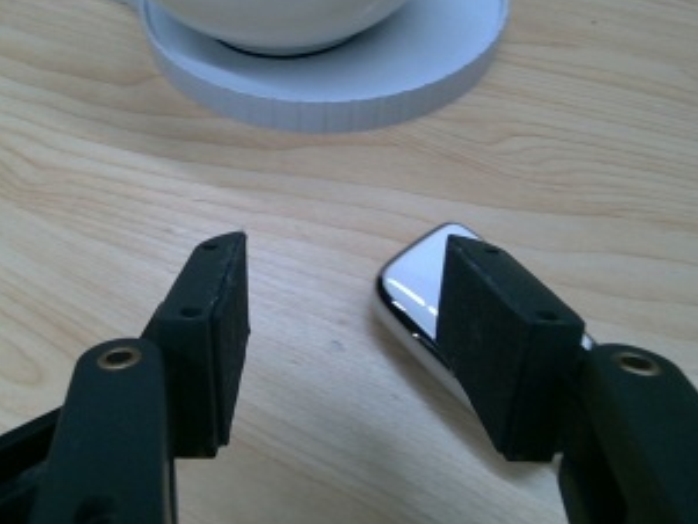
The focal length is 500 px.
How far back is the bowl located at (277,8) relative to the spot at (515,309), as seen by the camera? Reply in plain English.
by 8.1 cm
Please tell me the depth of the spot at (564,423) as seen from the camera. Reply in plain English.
It's about 8.0 cm away.
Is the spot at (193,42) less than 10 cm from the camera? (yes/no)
No
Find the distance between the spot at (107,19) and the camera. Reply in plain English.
Somewhere near 23.8 cm.
